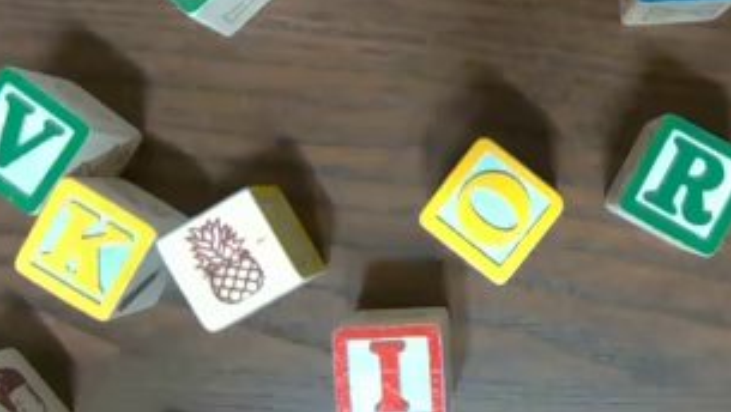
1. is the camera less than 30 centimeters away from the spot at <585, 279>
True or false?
True
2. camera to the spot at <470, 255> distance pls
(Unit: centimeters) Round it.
Somewhere near 21 centimeters.
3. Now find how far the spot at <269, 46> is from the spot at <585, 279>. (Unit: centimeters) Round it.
My estimate is 12 centimeters.
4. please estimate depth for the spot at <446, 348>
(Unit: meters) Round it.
The depth is 0.22 meters.
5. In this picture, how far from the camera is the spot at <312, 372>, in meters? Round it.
It's about 0.25 meters away.
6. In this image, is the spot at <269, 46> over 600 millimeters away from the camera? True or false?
False
